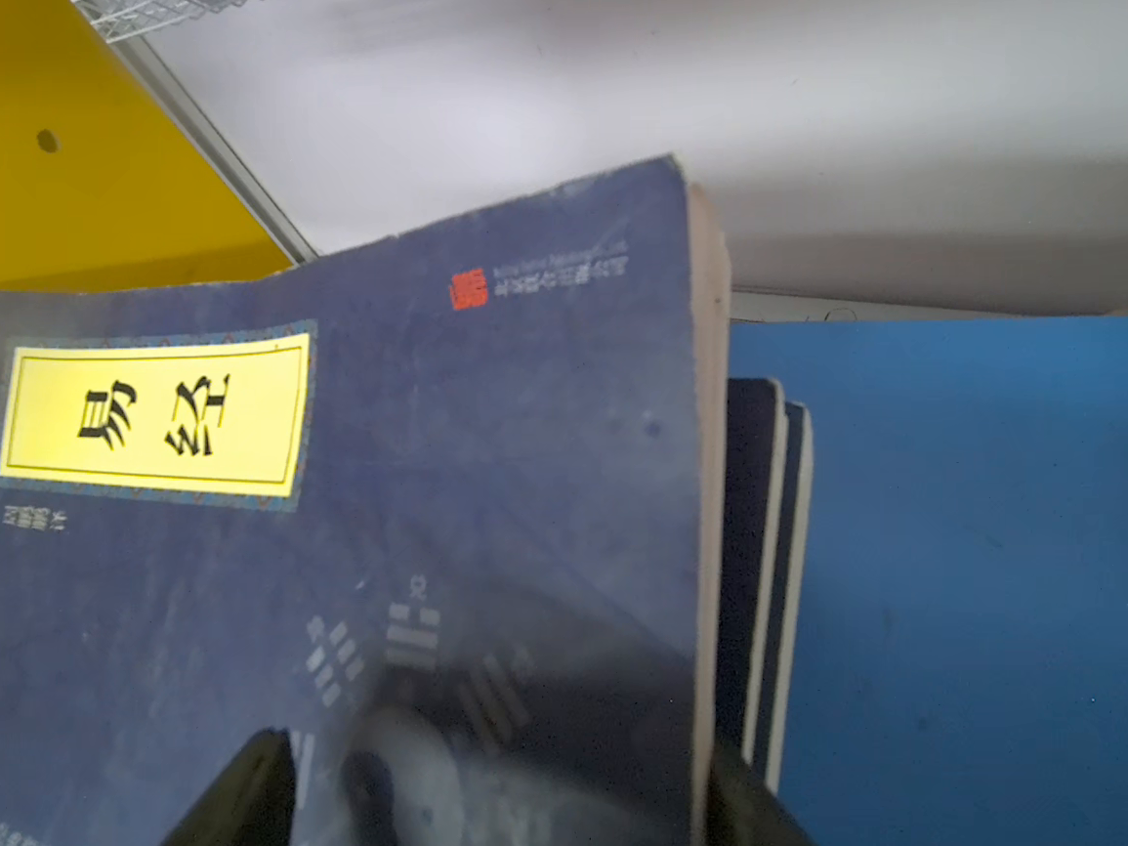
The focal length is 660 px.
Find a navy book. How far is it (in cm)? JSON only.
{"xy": [333, 503], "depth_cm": 11.1}
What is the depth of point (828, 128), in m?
0.317
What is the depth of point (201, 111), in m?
0.534
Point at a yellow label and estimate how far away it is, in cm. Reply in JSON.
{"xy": [184, 418], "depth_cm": 13.7}
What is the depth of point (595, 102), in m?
0.363
